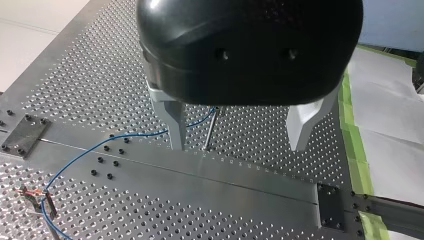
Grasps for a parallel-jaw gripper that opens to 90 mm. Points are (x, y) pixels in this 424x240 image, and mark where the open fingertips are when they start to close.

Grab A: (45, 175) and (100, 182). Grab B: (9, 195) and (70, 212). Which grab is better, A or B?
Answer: B

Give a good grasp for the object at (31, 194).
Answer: [[10, 199], [69, 208]]

